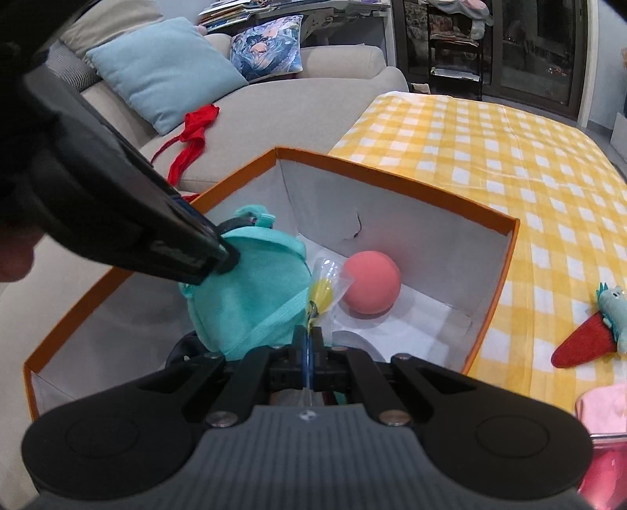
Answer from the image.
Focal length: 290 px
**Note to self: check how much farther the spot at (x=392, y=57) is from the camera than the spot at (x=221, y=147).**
127.9 cm.

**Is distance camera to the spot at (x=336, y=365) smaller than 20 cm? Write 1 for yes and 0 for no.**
1

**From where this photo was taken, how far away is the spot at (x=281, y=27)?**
86.0 cm.

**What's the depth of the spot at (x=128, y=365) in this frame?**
21.1 cm.

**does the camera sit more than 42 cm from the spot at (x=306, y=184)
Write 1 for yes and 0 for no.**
0

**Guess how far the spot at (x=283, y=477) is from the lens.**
4.0 cm.

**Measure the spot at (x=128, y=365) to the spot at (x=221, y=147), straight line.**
45.1 cm.

